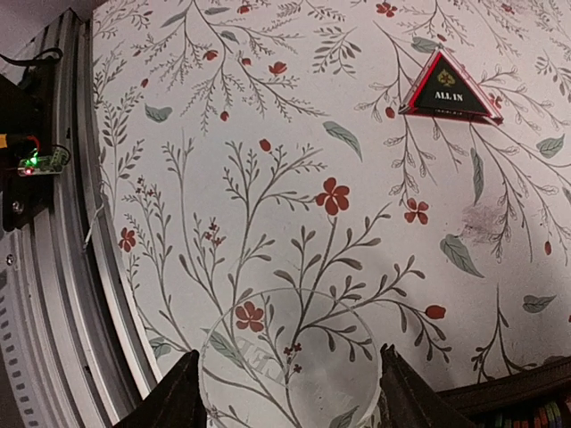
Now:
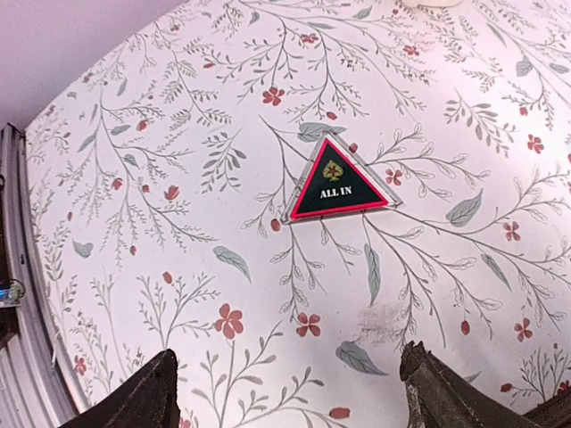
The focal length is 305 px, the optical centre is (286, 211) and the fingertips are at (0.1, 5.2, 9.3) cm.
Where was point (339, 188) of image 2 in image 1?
[452, 93]
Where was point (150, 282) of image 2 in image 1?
[242, 148]
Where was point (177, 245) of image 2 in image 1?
[281, 115]
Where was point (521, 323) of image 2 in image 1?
out of view
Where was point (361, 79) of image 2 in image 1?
[466, 18]
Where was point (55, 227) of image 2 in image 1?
[124, 93]
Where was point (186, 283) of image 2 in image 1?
[288, 152]
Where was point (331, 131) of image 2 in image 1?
[443, 48]
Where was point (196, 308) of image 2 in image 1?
[296, 178]
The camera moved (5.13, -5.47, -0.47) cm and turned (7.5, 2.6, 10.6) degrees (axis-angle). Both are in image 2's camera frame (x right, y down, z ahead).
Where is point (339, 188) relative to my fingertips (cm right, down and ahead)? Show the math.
Match in image 1: (452, 93)
Lens distortion: too large to triangulate
Depth ≈ 18.0 cm
Right of the camera = (x - centre x) * depth / focal length = (339 - 286) * 18.0 / 305 = 3.1 cm
Down from the camera = (y - centre y) * depth / focal length = (188 - 211) * 18.0 / 305 = -1.4 cm
From the fingertips = (right, down, depth) - fingertips = (3.1, -1.4, 18.0) - (0.1, 5.2, 9.3) = (3.0, -6.6, 8.7) cm
Between the fingers? no
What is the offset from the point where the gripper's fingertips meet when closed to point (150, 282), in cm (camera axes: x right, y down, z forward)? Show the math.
Match in image 1: (242, 148)
Lens distortion: too large to triangulate
Depth ≈ 18.3 cm
Right of the camera ≈ -9.0 cm
Down from the camera ≈ 4.6 cm
From the fingertips = (right, down, depth) - fingertips = (-9.0, 4.6, 18.3) - (0.1, 5.2, 9.3) = (-9.1, -0.6, 9.0) cm
Between the fingers? no
